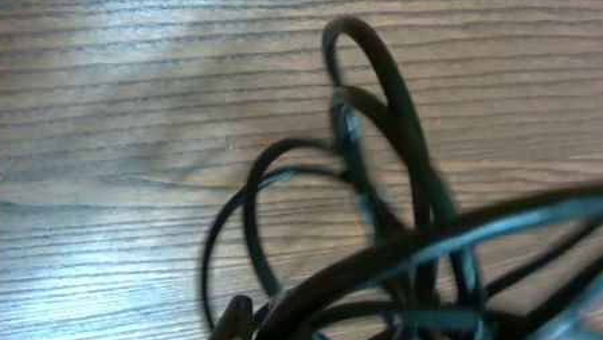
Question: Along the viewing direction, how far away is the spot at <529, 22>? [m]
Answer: 0.281 metres.

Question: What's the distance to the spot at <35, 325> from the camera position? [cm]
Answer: 20.0 centimetres.

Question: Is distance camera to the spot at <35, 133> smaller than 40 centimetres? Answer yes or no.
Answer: Yes.

